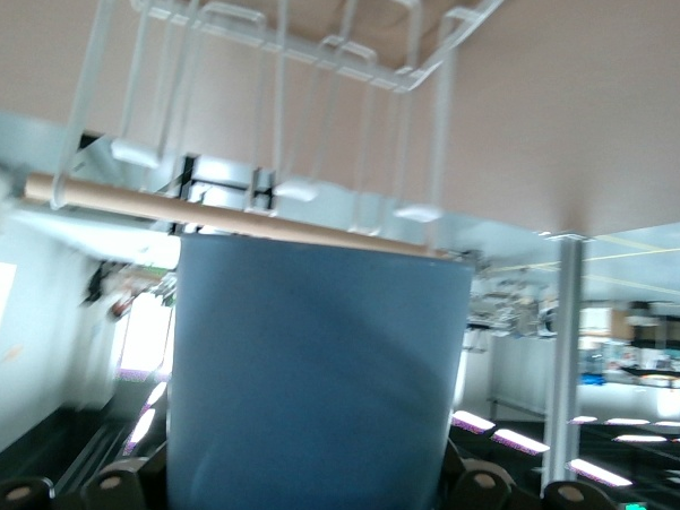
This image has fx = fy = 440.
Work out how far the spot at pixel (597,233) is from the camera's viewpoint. 0.823 m
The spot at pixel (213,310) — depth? 0.090 m
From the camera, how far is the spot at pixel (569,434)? 0.841 m
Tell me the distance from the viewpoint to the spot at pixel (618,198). 0.624 m
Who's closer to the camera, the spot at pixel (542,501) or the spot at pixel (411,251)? the spot at pixel (542,501)
